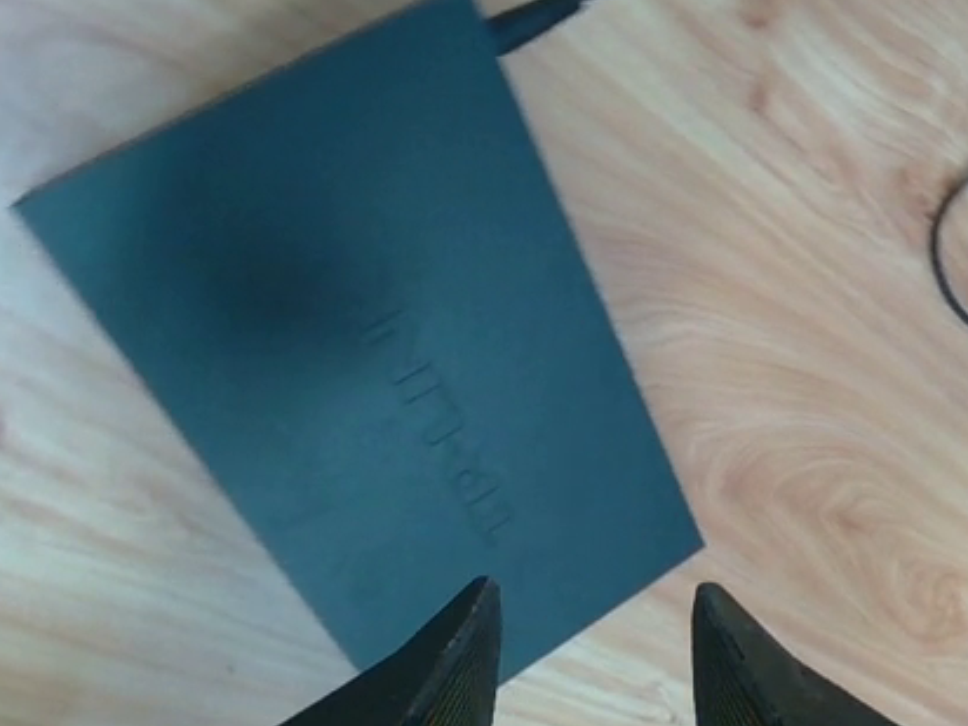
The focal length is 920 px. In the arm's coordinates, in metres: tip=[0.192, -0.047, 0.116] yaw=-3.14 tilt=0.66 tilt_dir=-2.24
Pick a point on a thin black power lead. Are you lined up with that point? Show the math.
Thin black power lead: pixel (534, 22)
Going straight down, the gripper lands at: (444, 448)
Gap right in the image ≈ 0.027 m
Gap up in the image ≈ 0.094 m
Image right, in the arm's axes = (cos(yaw), sin(yaw)) = (cos(-3.14), sin(-3.14)) = (-1.000, -0.002)
Image up, in the arm's axes = (-sin(yaw), cos(yaw)) = (0.002, -1.000)
Move = gap right * image right + gap up * image up = 0.027 * (-1.000, -0.002) + 0.094 * (0.002, -1.000) = (-0.027, -0.094) m
New position = tip + move = (0.192, -0.047) + (-0.027, -0.094) = (0.165, -0.141) m
Distance to move = sqrt((-0.027)^2 + (-0.094)^2) = 0.098 m
Lined up (within 0.02 m)? 0.098 >= 0.02, so no
